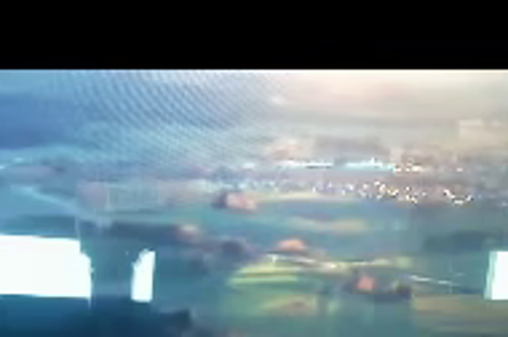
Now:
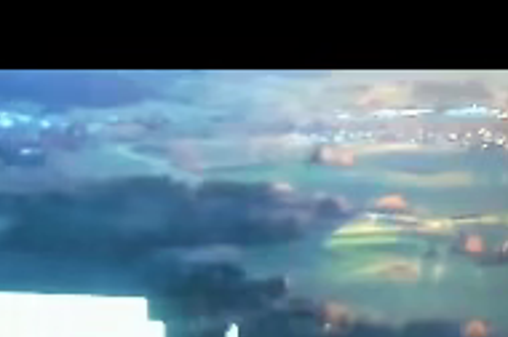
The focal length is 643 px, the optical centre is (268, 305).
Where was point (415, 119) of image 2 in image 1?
[316, 170]
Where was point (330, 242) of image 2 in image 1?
[233, 280]
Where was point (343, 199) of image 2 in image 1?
[247, 241]
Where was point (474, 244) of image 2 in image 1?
[366, 284]
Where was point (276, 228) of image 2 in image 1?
[183, 267]
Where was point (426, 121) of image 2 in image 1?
[326, 173]
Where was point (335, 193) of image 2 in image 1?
[239, 236]
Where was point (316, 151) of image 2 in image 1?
[222, 197]
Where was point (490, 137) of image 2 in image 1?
[385, 189]
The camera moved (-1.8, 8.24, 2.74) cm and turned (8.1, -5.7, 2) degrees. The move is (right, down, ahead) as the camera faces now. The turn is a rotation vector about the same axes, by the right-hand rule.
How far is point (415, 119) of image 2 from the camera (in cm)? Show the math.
In image 1: (316, 170)
Lens distortion: small
Without the rotation = (316, 170) rotated by (-8.1, 5.7, -2) degrees = (376, 259)
Shift in y = 259 - 119 = 140 px
Pixels from centre = 259 - 305 = -46 px
Depth = (focal length * move down - pixels from centre * move ahead) / shift = (643 * 8.24 - (-46) * 2.74) / 140 = (5298.32 - (-126.04)) / 140 = 5424.36 / 140 = 38.7 cm
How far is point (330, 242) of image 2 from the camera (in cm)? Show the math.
In image 1: (233, 280)
Lens distortion: small
Without the rotation = (233, 280) rotated by (-8.1, 5.7, -2) degrees = (298, 371)
Shift in y = 371 - 242 = 129 px
Pixels from centre = 371 - 305 = 66 px
Depth = (focal length * move down - pixels from centre * move ahead) / shift = (643 * 8.24 - 66 * 2.74) / 129 = (5298.32 - 180.84) / 129 = 5117.48 / 129 = 39.7 cm
